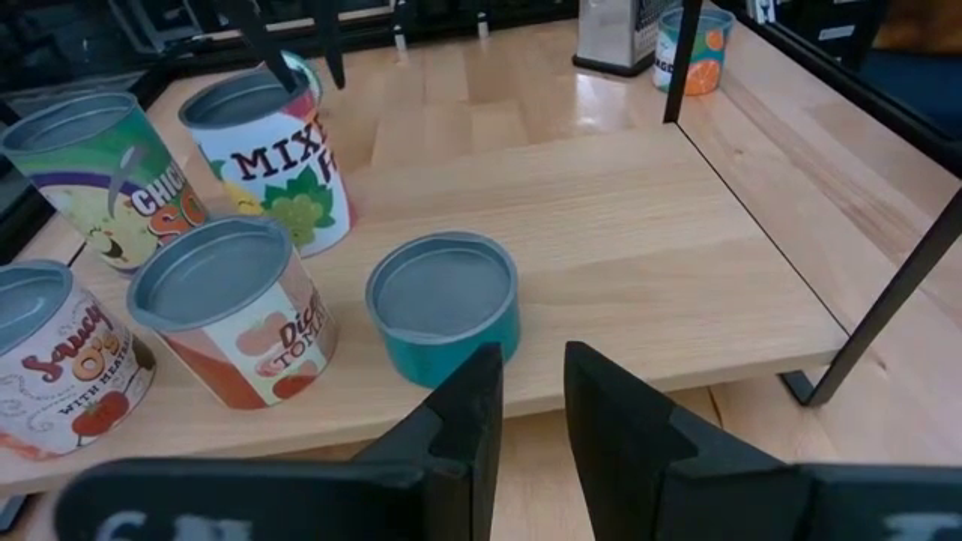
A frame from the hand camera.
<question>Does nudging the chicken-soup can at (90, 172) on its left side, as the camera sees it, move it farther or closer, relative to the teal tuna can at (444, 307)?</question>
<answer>Closer</answer>
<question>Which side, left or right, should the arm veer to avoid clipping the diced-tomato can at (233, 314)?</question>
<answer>Right</answer>
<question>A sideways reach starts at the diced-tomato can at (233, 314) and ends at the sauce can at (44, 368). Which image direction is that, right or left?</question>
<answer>Left</answer>
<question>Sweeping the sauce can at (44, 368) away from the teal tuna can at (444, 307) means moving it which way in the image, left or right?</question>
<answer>Left</answer>
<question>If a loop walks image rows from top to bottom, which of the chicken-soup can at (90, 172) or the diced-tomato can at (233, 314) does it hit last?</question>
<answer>The diced-tomato can</answer>
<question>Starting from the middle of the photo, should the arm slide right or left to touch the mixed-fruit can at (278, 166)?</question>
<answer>Left</answer>
